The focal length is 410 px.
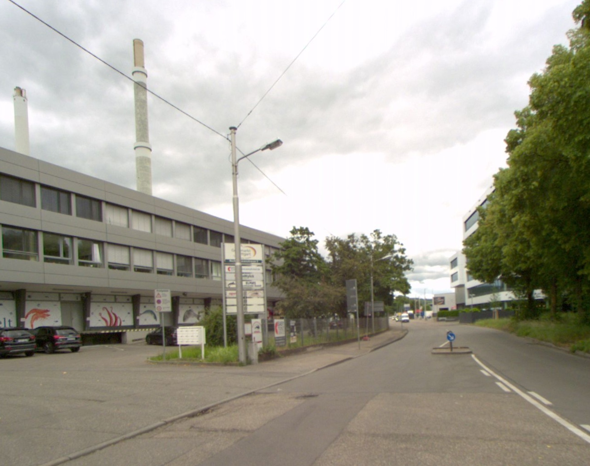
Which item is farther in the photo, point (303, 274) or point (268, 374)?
point (303, 274)

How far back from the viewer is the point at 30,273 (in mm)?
26977

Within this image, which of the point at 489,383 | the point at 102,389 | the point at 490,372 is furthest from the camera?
the point at 490,372

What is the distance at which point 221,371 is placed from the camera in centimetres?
1454

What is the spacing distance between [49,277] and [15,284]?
1.94 meters

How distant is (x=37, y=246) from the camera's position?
92.2 ft

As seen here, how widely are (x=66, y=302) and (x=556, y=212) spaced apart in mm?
32340

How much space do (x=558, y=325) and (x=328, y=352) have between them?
1460 cm

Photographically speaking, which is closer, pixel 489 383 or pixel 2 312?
pixel 489 383

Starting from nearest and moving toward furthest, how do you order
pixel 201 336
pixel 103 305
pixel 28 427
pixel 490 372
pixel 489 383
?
1. pixel 28 427
2. pixel 489 383
3. pixel 490 372
4. pixel 201 336
5. pixel 103 305

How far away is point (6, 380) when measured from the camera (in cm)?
1438

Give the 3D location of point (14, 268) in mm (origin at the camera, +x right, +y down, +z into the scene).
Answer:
(-17107, 2313, 26205)

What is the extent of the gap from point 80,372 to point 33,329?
16988 mm

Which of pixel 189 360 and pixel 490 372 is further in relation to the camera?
pixel 189 360

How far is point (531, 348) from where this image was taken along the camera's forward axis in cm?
2193

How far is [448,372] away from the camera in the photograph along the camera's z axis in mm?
13344

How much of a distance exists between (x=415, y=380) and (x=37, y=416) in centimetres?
981

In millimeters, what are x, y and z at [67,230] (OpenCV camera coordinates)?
(-15620, 77, 29954)

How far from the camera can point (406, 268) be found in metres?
63.6

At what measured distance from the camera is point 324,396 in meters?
9.64

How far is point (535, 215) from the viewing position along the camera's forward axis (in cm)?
1605

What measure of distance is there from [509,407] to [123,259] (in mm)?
31941

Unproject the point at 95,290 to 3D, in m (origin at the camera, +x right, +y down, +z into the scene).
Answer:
(-15.37, 4.64, 32.53)
